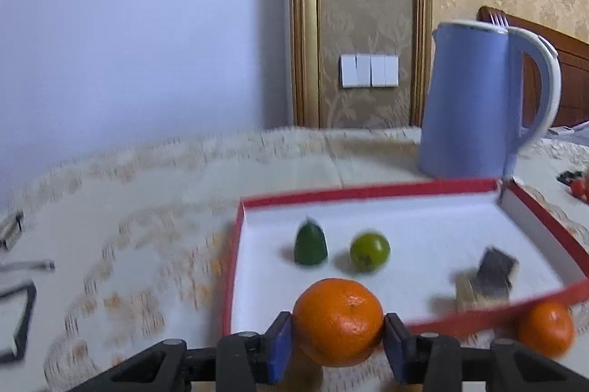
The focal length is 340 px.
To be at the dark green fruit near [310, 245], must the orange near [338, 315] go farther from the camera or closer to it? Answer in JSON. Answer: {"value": "farther"}
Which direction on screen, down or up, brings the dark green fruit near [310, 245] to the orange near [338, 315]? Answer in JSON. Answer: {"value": "down"}
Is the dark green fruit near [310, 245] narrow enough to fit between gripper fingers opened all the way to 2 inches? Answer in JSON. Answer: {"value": true}
